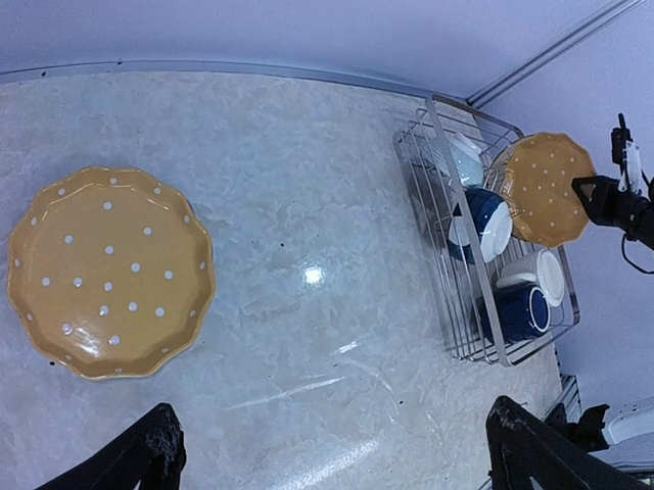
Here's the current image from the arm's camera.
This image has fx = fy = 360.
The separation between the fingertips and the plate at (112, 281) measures 26.4 cm.
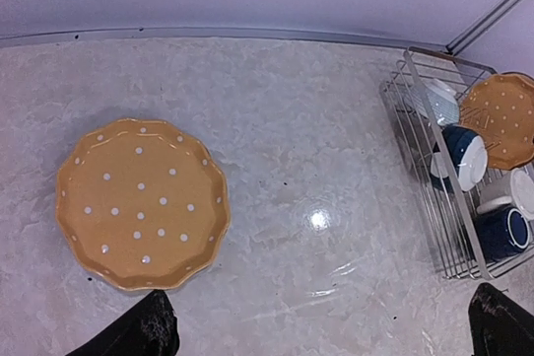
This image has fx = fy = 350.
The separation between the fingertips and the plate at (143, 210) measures 30.5 cm.
